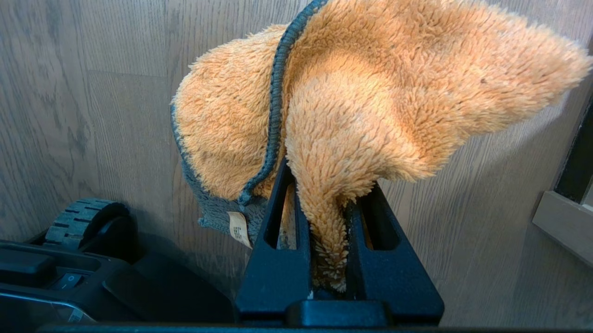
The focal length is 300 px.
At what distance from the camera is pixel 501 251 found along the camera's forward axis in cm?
53.4

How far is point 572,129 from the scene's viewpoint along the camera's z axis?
461 millimetres

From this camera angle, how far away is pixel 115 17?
17.36 inches

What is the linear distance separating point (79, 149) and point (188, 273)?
285mm

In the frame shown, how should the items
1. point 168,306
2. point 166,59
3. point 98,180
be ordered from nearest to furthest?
1. point 168,306
2. point 166,59
3. point 98,180

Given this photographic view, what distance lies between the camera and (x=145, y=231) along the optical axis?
547 millimetres

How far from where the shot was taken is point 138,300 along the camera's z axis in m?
0.347

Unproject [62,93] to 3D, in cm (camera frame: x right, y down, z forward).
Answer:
(-37.9, -12.0, 47.9)

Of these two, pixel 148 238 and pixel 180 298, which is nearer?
pixel 180 298

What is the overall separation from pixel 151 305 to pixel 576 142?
2.172 feet

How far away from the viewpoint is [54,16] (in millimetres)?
445

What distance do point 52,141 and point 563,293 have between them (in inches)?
38.58

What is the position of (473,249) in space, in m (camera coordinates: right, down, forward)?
(0.328, 0.151, 0.533)

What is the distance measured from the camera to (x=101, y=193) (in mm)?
528

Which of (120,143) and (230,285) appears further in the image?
(230,285)

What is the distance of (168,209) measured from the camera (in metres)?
0.530

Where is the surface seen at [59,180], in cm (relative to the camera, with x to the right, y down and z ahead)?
(-42.2, 2.5, 52.6)

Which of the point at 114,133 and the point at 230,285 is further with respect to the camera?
the point at 230,285

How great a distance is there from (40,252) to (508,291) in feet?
2.498

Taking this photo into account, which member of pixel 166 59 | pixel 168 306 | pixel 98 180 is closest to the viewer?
pixel 168 306

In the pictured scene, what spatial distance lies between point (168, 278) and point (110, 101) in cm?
30.2

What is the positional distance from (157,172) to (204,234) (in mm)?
138

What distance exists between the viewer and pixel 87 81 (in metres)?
0.471
